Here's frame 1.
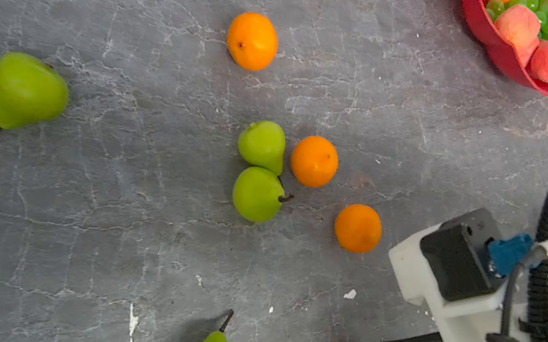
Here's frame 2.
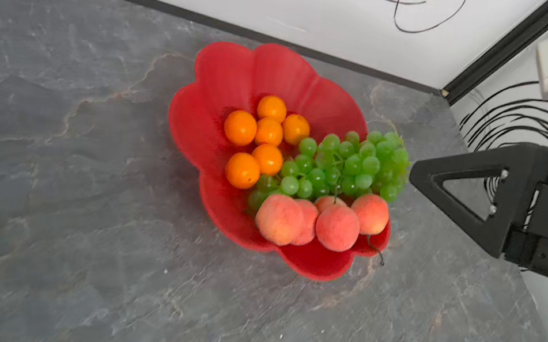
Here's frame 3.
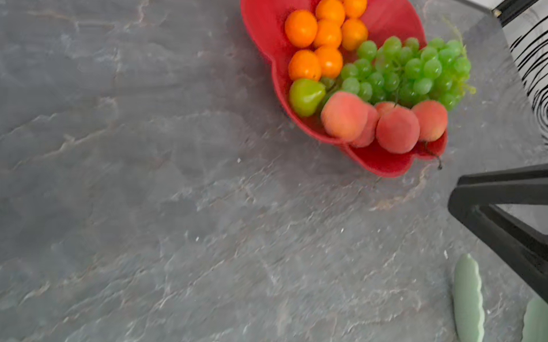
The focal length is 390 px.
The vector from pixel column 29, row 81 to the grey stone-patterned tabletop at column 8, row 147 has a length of 4.8 centimeters.
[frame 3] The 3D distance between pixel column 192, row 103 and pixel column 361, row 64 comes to 17.9 centimeters.
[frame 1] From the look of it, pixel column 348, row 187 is 29.7 centimeters from the camera.
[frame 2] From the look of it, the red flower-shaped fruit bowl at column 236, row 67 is 41.8 centimeters from the camera.
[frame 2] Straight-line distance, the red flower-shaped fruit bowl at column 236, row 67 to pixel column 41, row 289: 25.4 centimeters.
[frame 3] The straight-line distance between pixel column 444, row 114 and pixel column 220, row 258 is 25.6 centimeters.
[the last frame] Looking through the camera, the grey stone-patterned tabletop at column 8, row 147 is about 26.7 centimeters away.
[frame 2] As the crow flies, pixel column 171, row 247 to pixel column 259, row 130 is 14.5 centimeters.
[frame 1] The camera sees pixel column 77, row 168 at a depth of 22.0 centimeters.
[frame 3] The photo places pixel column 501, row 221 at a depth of 21.6 centimeters.
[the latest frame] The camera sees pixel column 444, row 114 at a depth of 38.0 centimeters.
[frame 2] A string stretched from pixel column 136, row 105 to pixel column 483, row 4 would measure 55.4 centimeters.
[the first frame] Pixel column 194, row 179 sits 24.6 centimeters from the camera.
